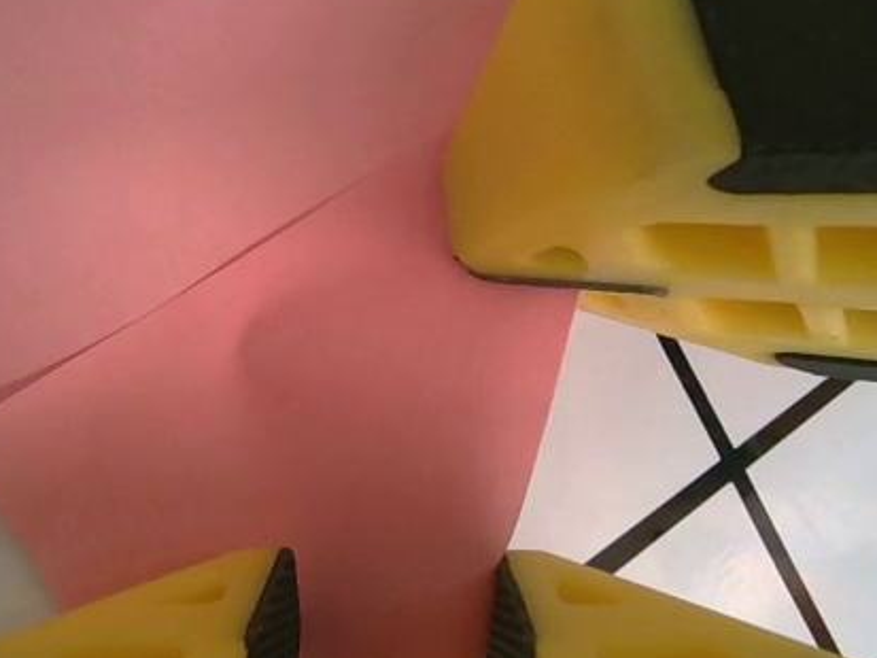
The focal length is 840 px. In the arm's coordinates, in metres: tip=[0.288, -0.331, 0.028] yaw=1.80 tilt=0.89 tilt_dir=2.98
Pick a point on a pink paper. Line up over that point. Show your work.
Pink paper: at (338, 400)
Going straight down, the gripper lands at: (329, 587)
Error right in the picture ≈ 0.001 m
Error up in the picture ≈ 0.025 m
Picture right, in the arm's axes = (cos(yaw), sin(yaw)) = (cos(1.80), sin(1.80)) = (-0.227, 0.974)
Picture up, in the arm's axes = (-sin(yaw), cos(yaw)) = (-0.974, -0.227)
Move = error right × picture right + error up × picture up = 0.001 × (-0.227, 0.974) + 0.025 × (-0.974, -0.227) = (-0.025, -0.005) m
Goal = tip + move = (0.288, -0.331) + (-0.025, -0.005) = (0.263, -0.336) m
Distance to move = √((-0.025)² + (-0.005)²) = 0.025 m
Lined up before moving (within 0.02 m)? 0.025 ≥ 0.02, so no
